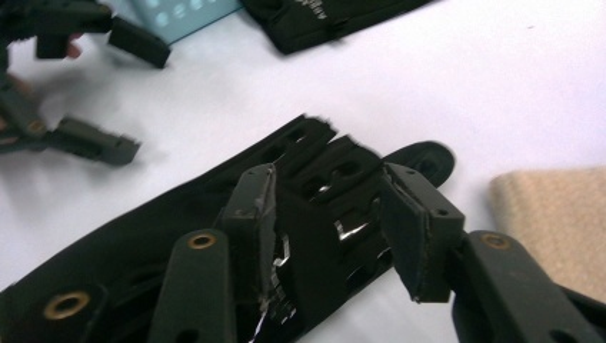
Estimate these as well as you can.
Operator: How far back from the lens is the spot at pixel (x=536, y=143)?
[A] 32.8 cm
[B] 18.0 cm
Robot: B
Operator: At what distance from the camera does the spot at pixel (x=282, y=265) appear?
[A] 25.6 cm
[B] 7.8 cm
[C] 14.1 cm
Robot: C
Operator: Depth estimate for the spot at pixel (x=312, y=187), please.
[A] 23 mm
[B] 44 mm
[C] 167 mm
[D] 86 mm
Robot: C
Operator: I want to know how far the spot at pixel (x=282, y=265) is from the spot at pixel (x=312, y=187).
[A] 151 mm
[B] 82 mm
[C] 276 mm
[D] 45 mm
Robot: D
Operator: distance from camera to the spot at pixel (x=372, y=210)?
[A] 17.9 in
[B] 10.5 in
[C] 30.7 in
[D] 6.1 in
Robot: D
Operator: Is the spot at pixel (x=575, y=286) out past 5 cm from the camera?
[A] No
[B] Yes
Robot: B
